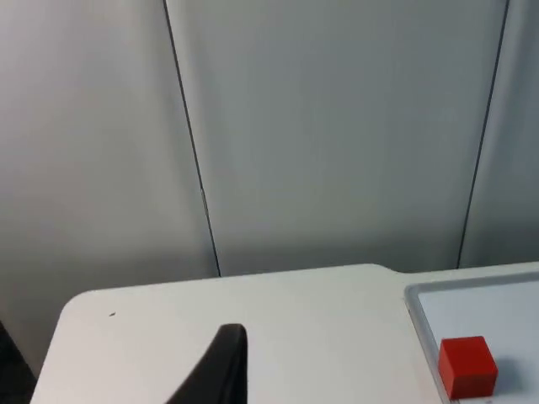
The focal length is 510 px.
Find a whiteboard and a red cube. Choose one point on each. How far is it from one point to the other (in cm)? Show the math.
Whiteboard: at (497, 309), depth ≈ 69.8 cm
Red cube: at (466, 365), depth ≈ 57.5 cm
Difference across the image ≈ 9.5 cm
Depth difference = 69.8 - 57.5 = 12.3 cm
Distance = √(difference across the image² + depth difference²) = √(9.5² + 12.3²) = 15.5 cm
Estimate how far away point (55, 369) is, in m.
0.688
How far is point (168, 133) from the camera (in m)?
0.701
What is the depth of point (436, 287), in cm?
73.6
